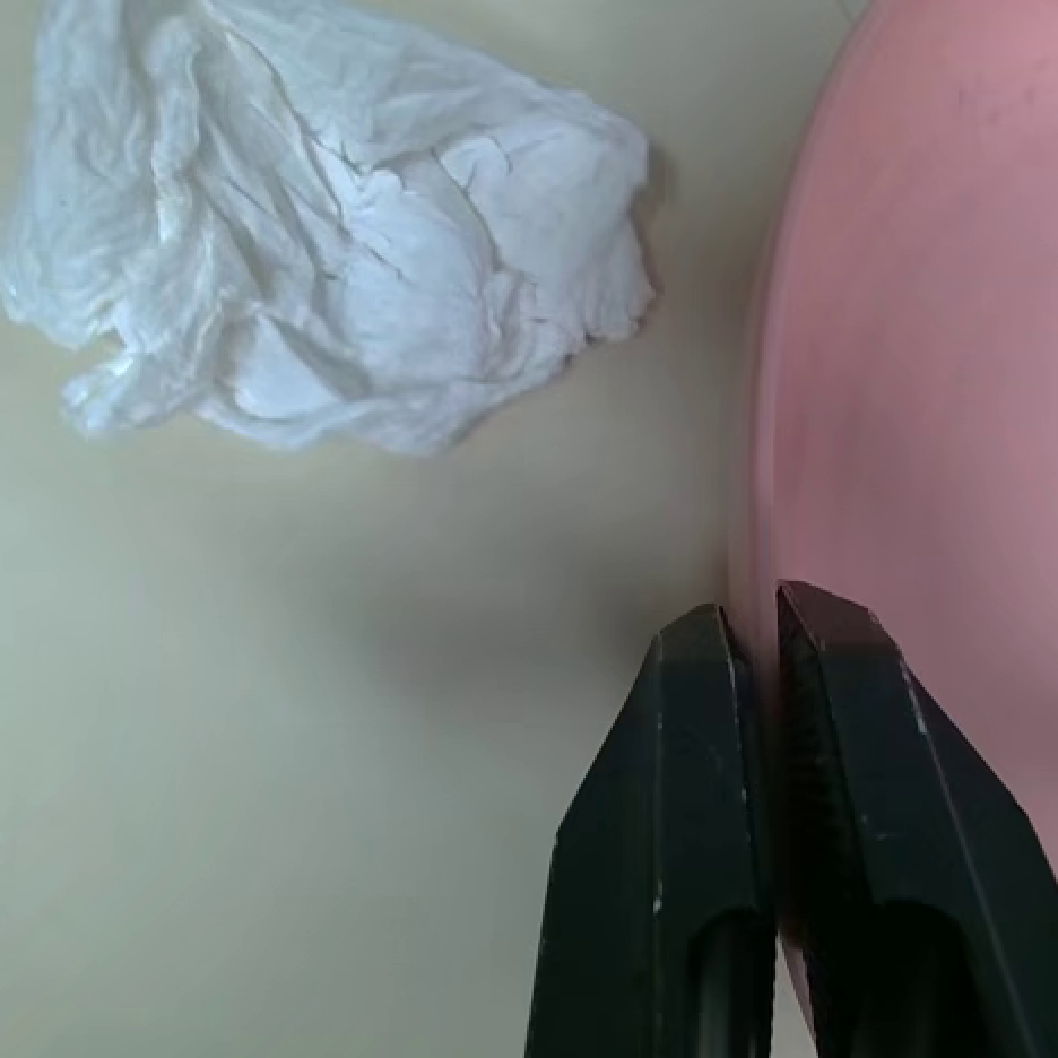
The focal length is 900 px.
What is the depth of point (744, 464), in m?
0.09
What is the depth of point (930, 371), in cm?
11.9
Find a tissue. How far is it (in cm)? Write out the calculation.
Location: (331, 224)
Endpoints: (12, 208), (635, 240)
Span in pixels = √((635 − 12)² + (240 − 208)²) = 624 px
Real span ≈ 7.6 cm
Distance from the camera = focal length × real span / span in pixels = 900 × 7.6 / 624 = 11.0 cm
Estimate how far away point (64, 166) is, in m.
0.10
